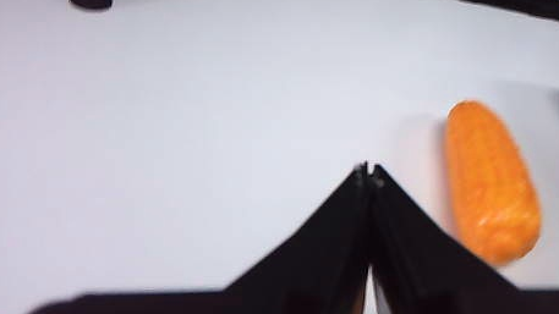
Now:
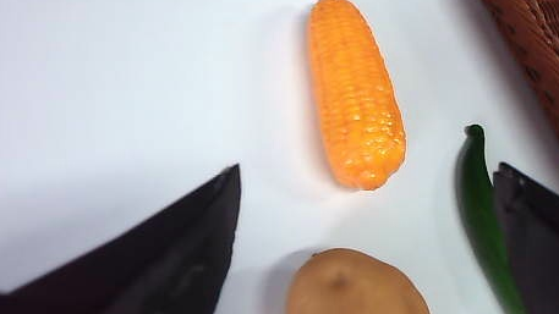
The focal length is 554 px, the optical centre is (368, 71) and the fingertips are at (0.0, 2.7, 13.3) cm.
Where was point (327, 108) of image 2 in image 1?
[462, 177]
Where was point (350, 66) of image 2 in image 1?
[486, 143]
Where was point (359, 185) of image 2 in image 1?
[492, 253]
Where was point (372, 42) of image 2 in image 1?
[508, 132]
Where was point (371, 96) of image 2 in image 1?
[506, 166]
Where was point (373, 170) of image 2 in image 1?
[508, 230]
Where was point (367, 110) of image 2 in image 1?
[503, 176]
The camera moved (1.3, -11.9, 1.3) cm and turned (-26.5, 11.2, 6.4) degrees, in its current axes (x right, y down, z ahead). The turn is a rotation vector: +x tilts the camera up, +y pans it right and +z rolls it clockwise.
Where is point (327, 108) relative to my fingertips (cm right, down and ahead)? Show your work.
In image 1: (462, 177)
Lens distortion: small
Corrected for the turn = (462, 177) rotated by (26.5, -11.2, -6.4) degrees = (349, -90)
Parallax in y = -90 - 108 = -198 px
Pixels from centre = -90 - 71 = -161 px
Depth = (focal length × move down - pixels from centre × move ahead) / parallax = (554 × (-11.9) - (-161) × 1.3) / (-198) = (-6592.6 - (-209.3)) / (-198) = -6383.3 / (-198) = 32.2 cm
Right of the camera = (x - centre x) × depth / focal length = (327 - 368) × 32.2 / 554 = -2.4 cm
Down from the camera = (y - centre y) × depth / focal length = (108 - 71) × 32.2 / 554 = 2.2 cm
Offset = (right, down, depth) - fingertips = (-2.4, 2.2, 32.2) - (0.0, 2.7, 13.3) = (-2.4, -0.5, 18.9) cm
Between the fingers? no
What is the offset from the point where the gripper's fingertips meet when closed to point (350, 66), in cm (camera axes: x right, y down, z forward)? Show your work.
In image 1: (486, 143)
Lens distortion: small
Corrected for the turn = (486, 143) rotated by (26.5, -11.2, -6.4) degrees = (370, -128)
Parallax in y = -128 - 66 = -194 px
Pixels from centre = -128 - 71 = -199 px
Depth = (focal length × move down - pixels from centre × move ahead) / parallax = (554 × (-11.9) - (-199) × 1.3) / (-194) = (-6592.6 - (-258.7)) / (-194) = -6333.9 / (-194) = 32.6 cm
Right of the camera = (x - centre x) × depth / focal length = (350 - 368) × 32.6 / 554 = -1.1 cm
Down from the camera = (y - centre y) × depth / focal length = (66 - 71) × 32.6 / 554 = -0.3 cm
Offset = (right, down, depth) - fingertips = (-1.1, -0.3, 32.6) - (0.0, 2.7, 13.3) = (-1.1, -3.0, 19.3) cm
Between the fingers? no
